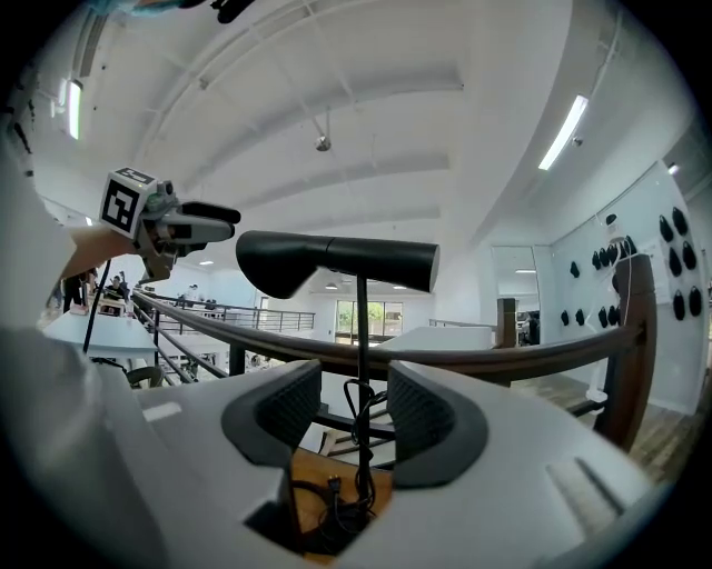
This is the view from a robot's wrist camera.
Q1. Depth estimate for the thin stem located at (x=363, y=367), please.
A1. 0.6 ft.

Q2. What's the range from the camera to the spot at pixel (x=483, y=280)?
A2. 8.0 ft.

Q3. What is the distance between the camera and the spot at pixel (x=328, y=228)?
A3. 17.5 ft.

